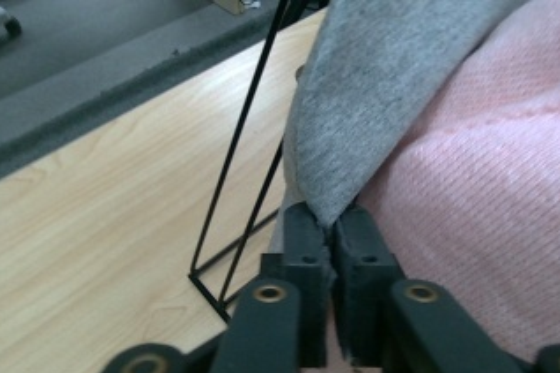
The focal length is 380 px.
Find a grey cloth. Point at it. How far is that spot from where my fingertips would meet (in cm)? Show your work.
Where the fingertips would meet: at (316, 236), depth: about 11.4 cm
Grey cloth: at (393, 44), depth: about 9.6 cm
Forward = object depth - fingertip depth = 9.6 - 11.4 = -1.8 cm
Right of the fingertips: about 1.8 cm
Down from the fingertips: about -5.0 cm
Distance = sqrt(forward^2 + right^2 + down^2) = sqrt((-1.8)^2 + 1.8^2 + (-5.0)^2) = 5.6 cm
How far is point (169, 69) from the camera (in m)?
1.305
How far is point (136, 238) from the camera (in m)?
0.273
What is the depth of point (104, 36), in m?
1.402
